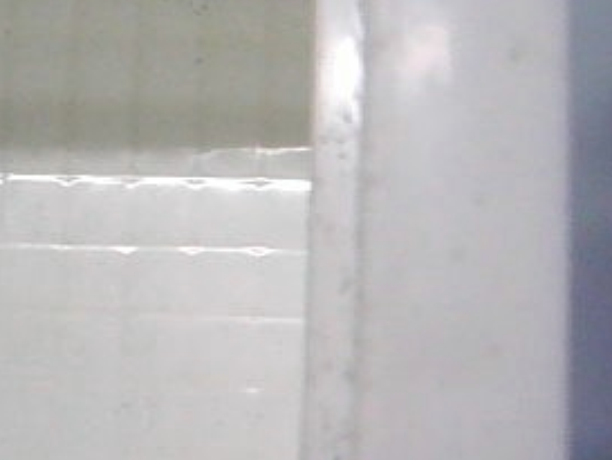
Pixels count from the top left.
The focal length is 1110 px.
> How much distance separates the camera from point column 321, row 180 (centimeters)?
~8.1 centimeters.
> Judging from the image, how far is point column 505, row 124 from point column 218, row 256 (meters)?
~0.252 meters.
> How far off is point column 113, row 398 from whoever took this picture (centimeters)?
~32.6 centimeters.
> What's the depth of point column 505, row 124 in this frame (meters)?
~0.078 meters.
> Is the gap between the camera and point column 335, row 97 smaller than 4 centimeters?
No.
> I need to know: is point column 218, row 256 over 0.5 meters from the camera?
No.
